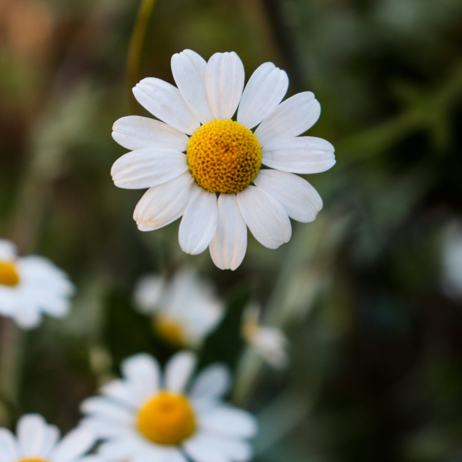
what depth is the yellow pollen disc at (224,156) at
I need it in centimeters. 10.4 centimeters.
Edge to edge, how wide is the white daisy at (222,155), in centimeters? 2.6 centimeters.
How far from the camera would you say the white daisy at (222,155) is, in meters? 0.104 meters.
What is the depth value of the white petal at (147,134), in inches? 4.2 inches.
